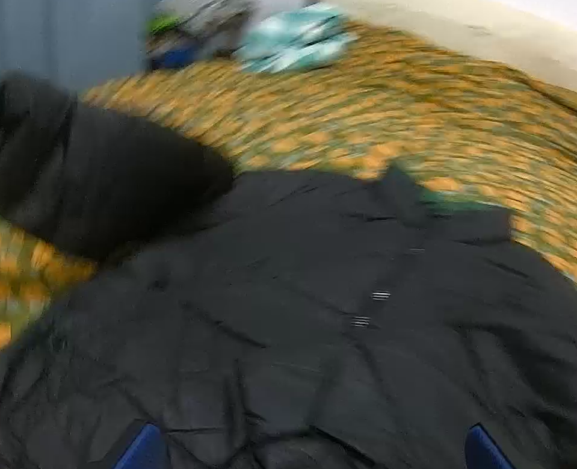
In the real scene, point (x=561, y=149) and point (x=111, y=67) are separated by 1.98 m, point to point.
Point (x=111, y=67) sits 1.64 m from the camera.
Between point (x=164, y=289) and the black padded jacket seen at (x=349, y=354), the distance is 0.18 m.
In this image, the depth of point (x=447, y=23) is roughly 1.38 m.
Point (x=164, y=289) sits 0.33 m from the camera.
